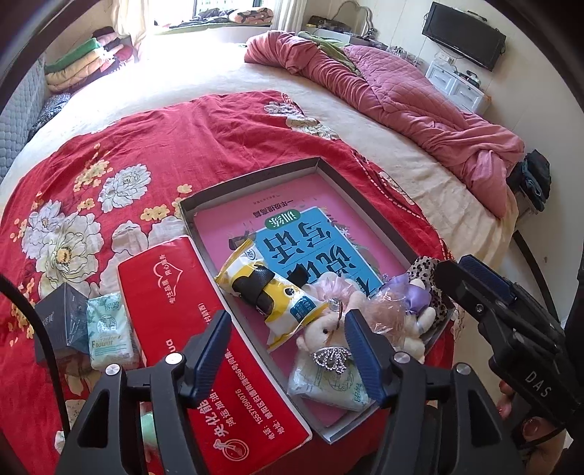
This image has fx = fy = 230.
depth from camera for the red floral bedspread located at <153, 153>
The image puts the red floral bedspread located at <153, 153> at a depth of 334 mm.
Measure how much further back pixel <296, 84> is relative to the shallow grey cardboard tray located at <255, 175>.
The depth gap between the shallow grey cardboard tray located at <255, 175> and the farther pixel <296, 84> is 333 mm.
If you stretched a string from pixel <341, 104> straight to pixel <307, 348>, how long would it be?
Measured point to point, pixel <341, 104> and pixel <307, 348> are 718 mm apart.
